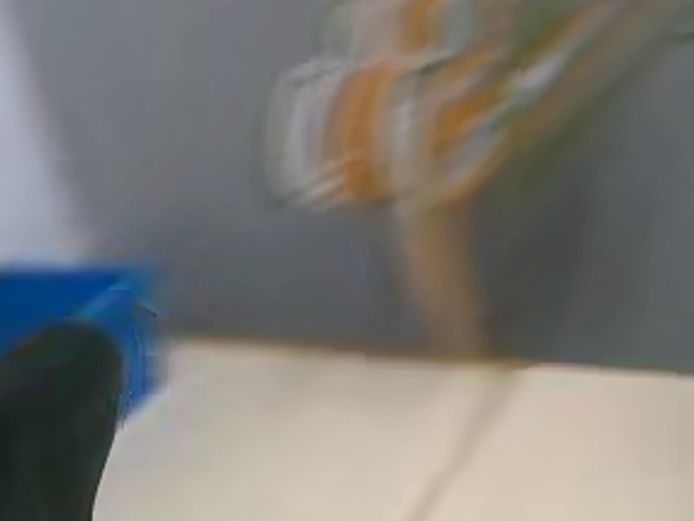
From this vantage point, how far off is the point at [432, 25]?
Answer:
~415 millimeters
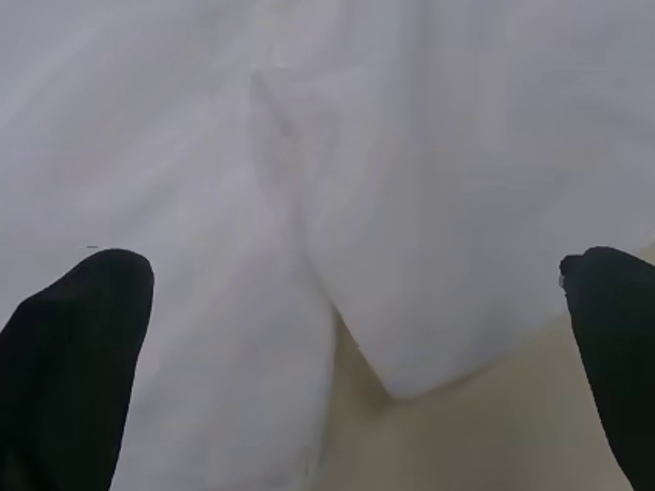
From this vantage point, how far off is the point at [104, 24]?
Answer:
~230 millimeters
